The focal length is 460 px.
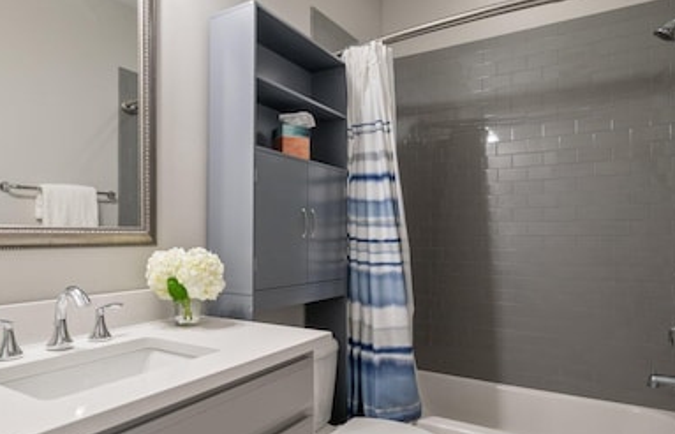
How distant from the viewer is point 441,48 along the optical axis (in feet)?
9.16

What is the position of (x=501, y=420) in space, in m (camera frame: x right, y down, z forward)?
(0.87, 1.09, 2.42)

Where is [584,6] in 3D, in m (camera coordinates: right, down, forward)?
(1.23, -1.05, 2.43)

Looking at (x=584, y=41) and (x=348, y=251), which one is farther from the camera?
(x=584, y=41)

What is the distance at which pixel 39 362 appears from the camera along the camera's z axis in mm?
973

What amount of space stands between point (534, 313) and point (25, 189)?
233 centimetres

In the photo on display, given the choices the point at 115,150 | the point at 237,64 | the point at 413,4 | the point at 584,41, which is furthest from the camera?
the point at 413,4

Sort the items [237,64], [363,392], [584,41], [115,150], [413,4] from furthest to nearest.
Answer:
[413,4] > [584,41] > [363,392] > [237,64] > [115,150]

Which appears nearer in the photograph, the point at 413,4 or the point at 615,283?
the point at 615,283

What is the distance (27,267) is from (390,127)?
4.89ft

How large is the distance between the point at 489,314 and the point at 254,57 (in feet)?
6.07

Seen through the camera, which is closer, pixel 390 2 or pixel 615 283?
pixel 615 283

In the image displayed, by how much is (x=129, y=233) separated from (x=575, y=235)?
2101 millimetres

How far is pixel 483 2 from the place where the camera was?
8.64 feet

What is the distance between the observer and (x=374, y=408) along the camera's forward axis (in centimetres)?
193

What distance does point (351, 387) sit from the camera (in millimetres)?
2029

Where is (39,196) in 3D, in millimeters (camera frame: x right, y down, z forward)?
(-766, -49, 1148)

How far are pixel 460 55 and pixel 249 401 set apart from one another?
238 centimetres

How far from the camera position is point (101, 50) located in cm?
132

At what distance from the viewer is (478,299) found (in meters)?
2.61

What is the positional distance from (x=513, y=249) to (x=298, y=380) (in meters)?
1.76

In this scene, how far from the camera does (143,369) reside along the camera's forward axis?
3.82 ft

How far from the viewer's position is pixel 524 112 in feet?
8.33
